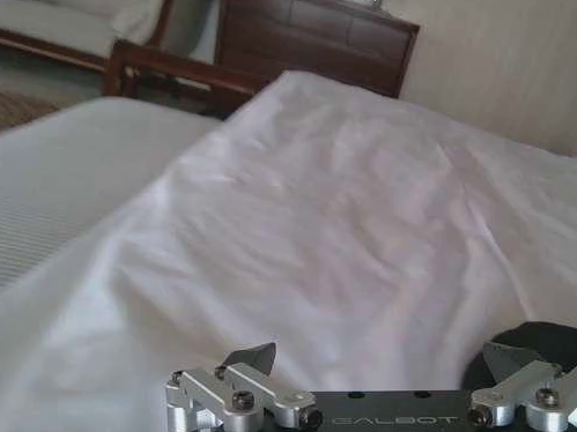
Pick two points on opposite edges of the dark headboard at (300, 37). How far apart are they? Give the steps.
Actual size ≈ 110.3 cm
Endpoints: (220, 15), (406, 67)
Size in pixels = sqrt((406 - 220)^2 + (67 - 15)^2) = 193 px
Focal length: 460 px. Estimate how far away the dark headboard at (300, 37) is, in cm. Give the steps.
Distance from the camera = focal length * actual size / size in pixels = 460 * 110.3 / 193 = 262.9 cm
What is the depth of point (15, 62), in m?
2.777
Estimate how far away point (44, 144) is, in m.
0.912
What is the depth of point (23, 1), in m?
2.542
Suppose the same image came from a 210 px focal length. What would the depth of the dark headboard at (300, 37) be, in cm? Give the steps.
Distance from the camera = focal length * actual size / size in pixels = 210 * 110.3 / 193 = 120.0 cm
